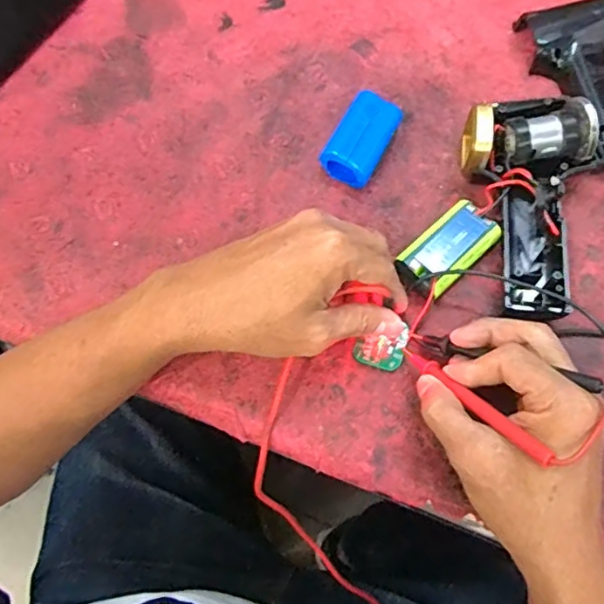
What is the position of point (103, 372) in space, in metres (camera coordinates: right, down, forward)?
(-0.106, 0.037, 0.309)

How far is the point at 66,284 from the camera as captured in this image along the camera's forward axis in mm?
378

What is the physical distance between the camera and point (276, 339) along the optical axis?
0.985 feet

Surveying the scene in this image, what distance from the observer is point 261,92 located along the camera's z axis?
0.434m

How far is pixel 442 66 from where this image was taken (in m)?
0.453

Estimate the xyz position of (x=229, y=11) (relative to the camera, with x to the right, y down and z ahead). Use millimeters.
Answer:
(-60, -237, 473)

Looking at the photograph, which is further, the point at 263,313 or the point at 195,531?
the point at 195,531

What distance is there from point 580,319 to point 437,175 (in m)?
0.137

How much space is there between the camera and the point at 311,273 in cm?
29.0

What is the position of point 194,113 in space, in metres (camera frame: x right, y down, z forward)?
(-0.081, -0.142, 0.437)

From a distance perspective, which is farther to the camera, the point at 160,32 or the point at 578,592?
the point at 160,32

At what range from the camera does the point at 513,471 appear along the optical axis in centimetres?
27.9

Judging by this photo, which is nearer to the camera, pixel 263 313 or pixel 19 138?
pixel 263 313

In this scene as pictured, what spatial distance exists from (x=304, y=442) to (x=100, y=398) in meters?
0.118

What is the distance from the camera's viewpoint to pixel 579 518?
272 millimetres

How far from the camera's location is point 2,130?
416 millimetres

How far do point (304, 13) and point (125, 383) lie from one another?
32.5cm

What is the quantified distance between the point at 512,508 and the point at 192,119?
13.25 inches

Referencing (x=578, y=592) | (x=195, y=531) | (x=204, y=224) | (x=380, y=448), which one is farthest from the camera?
(x=195, y=531)

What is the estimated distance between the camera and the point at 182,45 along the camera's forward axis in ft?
1.520

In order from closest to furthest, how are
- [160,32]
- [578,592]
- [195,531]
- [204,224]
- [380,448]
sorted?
[578,592], [380,448], [204,224], [160,32], [195,531]

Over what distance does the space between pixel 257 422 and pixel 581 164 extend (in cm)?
27.0

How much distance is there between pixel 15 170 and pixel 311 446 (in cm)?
27.6
